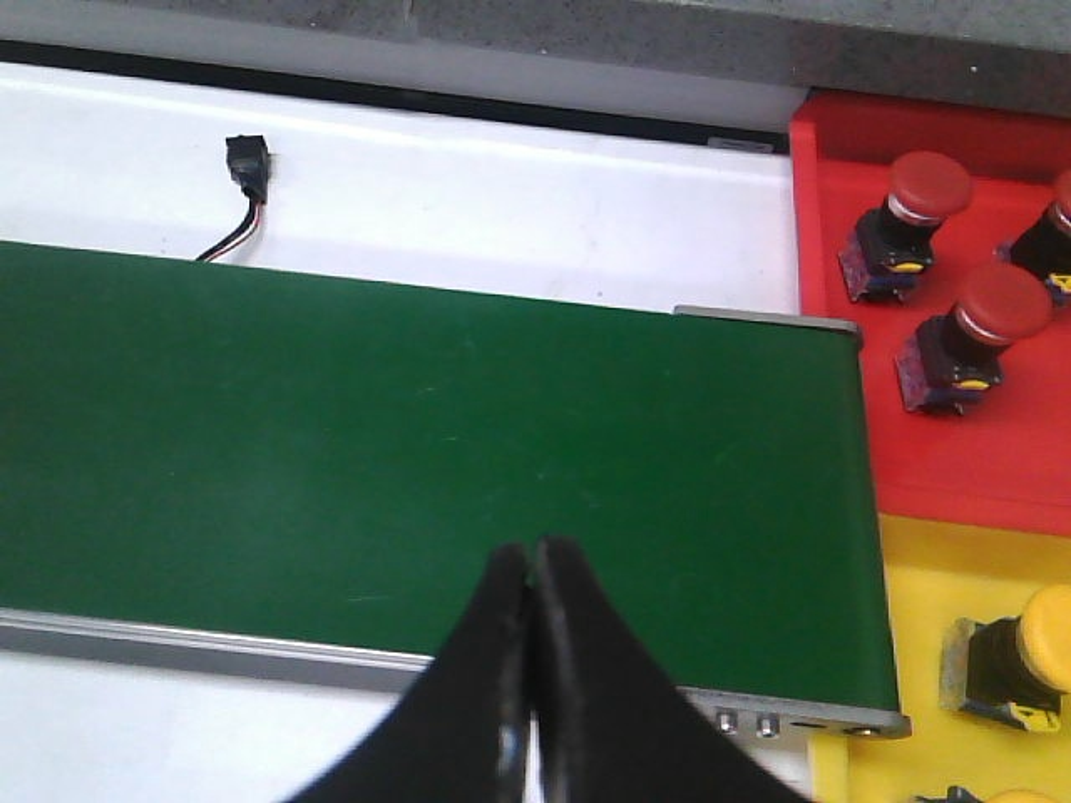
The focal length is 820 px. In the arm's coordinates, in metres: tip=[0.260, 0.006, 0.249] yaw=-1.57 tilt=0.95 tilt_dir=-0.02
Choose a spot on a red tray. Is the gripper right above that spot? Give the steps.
Red tray: pixel (991, 467)
Spot straight below the gripper: (539, 785)
Error right in the image: about 0.212 m
Error up in the image: about 0.141 m
Image right, in the arm's axes = (cos(yaw), sin(yaw)) = (cos(-1.57), sin(-1.57)) = (0.001, -1.000)
Image up, in the arm's axes = (-sin(yaw), cos(yaw)) = (1.000, 0.001)
Move = error right * image right + error up * image up = 0.212 * (0.001, -1.000) + 0.141 * (1.000, 0.001) = (0.141, -0.212) m
Target = tip + move = (0.260, 0.006) + (0.141, -0.212) = (0.401, -0.206) m
Length of the move = sqrt(0.141^2 + (-0.212)^2) = 0.255 m
Lined up (within 0.02 m)? 0.255 >= 0.02, so no
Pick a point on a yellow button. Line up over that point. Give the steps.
Yellow button: pixel (1046, 614)
Spot straight below the gripper: (539, 785)
Error right in the image: about 0.170 m
Error up in the image: about 0.050 m
Image right, in the arm's axes = (cos(yaw), sin(yaw)) = (cos(-1.57), sin(-1.57)) = (0.001, -1.000)
Image up, in the arm's axes = (-sin(yaw), cos(yaw)) = (1.000, 0.001)
Move = error right * image right + error up * image up = 0.170 * (0.001, -1.000) + 0.050 * (1.000, 0.001) = (0.050, -0.170) m
Target = tip + move = (0.260, 0.006) + (0.050, -0.170) = (0.310, -0.164) m
Length of the move = sqrt(0.050^2 + (-0.170)^2) = 0.177 m
Already lined up (within 0.02 m)? 0.177 >= 0.02, so no
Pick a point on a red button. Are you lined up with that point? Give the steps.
Red button: pixel (927, 183)
Spot straight below the gripper: (539, 785)
Error right in the image: about 0.177 m
Error up in the image: about 0.240 m
Image right, in the arm's axes = (cos(yaw), sin(yaw)) = (cos(-1.57), sin(-1.57)) = (0.001, -1.000)
Image up, in the arm's axes = (-sin(yaw), cos(yaw)) = (1.000, 0.001)
Move = error right * image right + error up * image up = 0.177 * (0.001, -1.000) + 0.240 * (1.000, 0.001) = (0.240, -0.177) m
Target = tip + move = (0.260, 0.006) + (0.240, -0.177) = (0.500, -0.171) m
Length of the move = sqrt(0.240^2 + (-0.177)^2) = 0.298 m
Lined up (within 0.02 m)? 0.298 >= 0.02, so no
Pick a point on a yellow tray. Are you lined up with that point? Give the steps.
Yellow tray: pixel (949, 572)
Spot straight below the gripper: (539, 785)
Error right in the image: about 0.178 m
Error up in the image: about 0.091 m
Image right, in the arm's axes = (cos(yaw), sin(yaw)) = (cos(-1.57), sin(-1.57)) = (0.001, -1.000)
Image up, in the arm's axes = (-sin(yaw), cos(yaw)) = (1.000, 0.001)
Move = error right * image right + error up * image up = 0.178 * (0.001, -1.000) + 0.091 * (1.000, 0.001) = (0.091, -0.178) m
Target = tip + move = (0.260, 0.006) + (0.091, -0.178) = (0.351, -0.172) m
Length of the move = sqrt(0.091^2 + (-0.178)^2) = 0.200 m
Lined up (within 0.02 m)? 0.200 >= 0.02, so no
